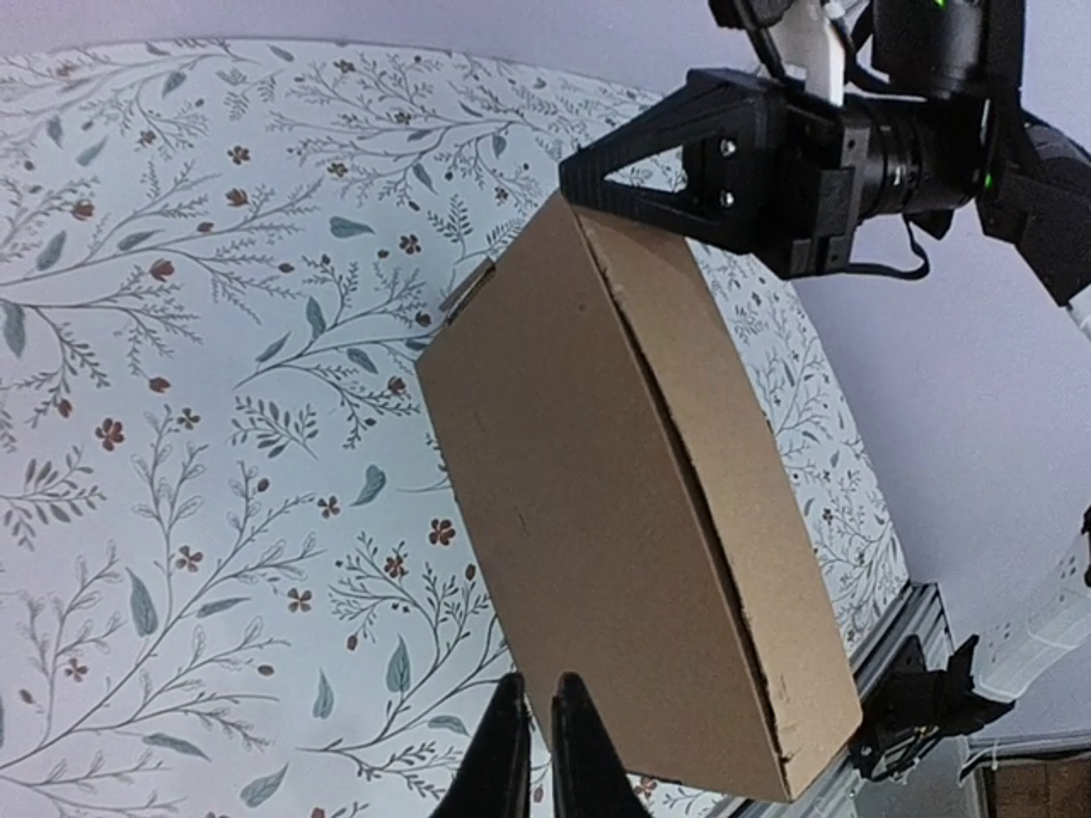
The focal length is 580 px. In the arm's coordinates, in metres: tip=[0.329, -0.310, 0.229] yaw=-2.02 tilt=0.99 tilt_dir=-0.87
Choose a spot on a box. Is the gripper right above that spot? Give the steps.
Box: at (634, 524)
Spot straight below the gripper: (313, 658)
Offset right in the picture ≈ 0.090 m
Offset up in the picture ≈ 0.058 m
Picture right, in the arm's axes = (cos(yaw), sin(yaw)) = (cos(-2.02), sin(-2.02)) = (-0.434, -0.901)
Picture up, in the arm's axes = (-sin(yaw), cos(yaw)) = (0.901, -0.434)
Move = offset right · picture right + offset up · picture up = 0.090 · (-0.434, -0.901) + 0.058 · (0.901, -0.434) = (0.013, -0.106) m
Target = tip + move = (0.329, -0.310) + (0.013, -0.106) = (0.342, -0.416) m
Length of the move = √(0.013² + (-0.106)²) = 0.107 m
Lined up (within 0.02 m)? 0.107 ≥ 0.02, so no
